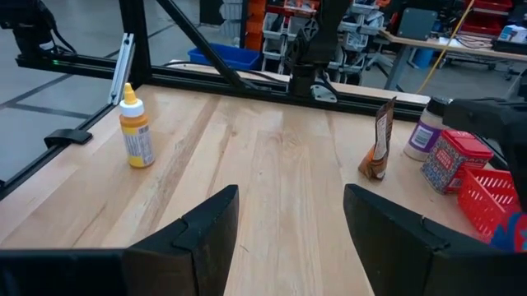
Would shoving the small yellow bottle seen at (132, 118) rightward bring it closer to the middle of the picture?
A. no
B. yes
B

Which side edge of the frame is the brown pouch closest to: left or right?
A. right
B. left
A

Should a person facing the camera turn left to look at the brown pouch?
A. yes
B. no
A

If the small yellow bottle seen at (132, 118) is the target, which direction of camera turn would worsen the aim, left or right?
A. left
B. right
B

